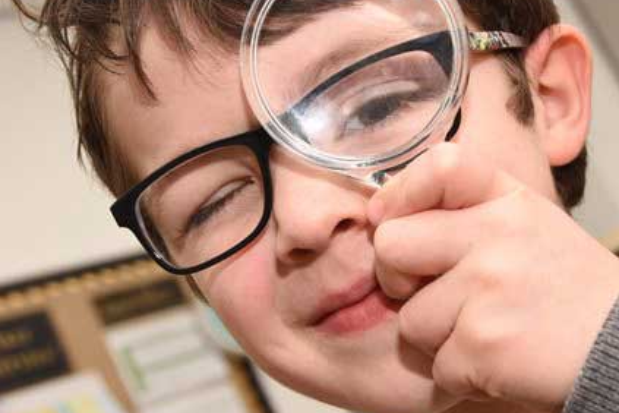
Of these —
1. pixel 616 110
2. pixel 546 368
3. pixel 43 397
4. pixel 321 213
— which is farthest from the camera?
pixel 616 110

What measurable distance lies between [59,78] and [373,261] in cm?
376

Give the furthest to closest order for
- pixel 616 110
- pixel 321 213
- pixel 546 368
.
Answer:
1. pixel 616 110
2. pixel 321 213
3. pixel 546 368

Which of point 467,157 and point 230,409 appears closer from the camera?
point 467,157

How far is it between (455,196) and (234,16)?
255 millimetres

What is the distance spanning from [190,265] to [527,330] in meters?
0.35

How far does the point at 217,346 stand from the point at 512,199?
337 cm

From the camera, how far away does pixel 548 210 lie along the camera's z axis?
676 millimetres

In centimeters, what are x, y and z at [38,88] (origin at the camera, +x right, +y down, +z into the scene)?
(-107, -47, 427)

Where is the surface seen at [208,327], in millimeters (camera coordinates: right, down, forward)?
(-365, 438, 3938)

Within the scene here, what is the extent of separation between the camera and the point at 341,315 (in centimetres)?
80

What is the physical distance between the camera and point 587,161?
3.64 feet

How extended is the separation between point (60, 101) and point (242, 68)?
3670 mm

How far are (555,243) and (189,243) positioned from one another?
1.16 ft

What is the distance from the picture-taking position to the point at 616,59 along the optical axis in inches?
211

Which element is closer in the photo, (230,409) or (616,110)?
(230,409)

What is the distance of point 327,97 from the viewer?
77 centimetres

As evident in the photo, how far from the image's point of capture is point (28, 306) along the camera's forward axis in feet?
12.6

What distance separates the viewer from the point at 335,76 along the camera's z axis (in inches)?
30.0

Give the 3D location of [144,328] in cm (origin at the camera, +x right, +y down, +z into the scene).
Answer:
(-60, 44, 395)

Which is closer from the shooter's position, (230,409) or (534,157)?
(534,157)

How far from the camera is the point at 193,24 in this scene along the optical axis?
85 cm

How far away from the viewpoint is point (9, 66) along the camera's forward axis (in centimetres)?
426
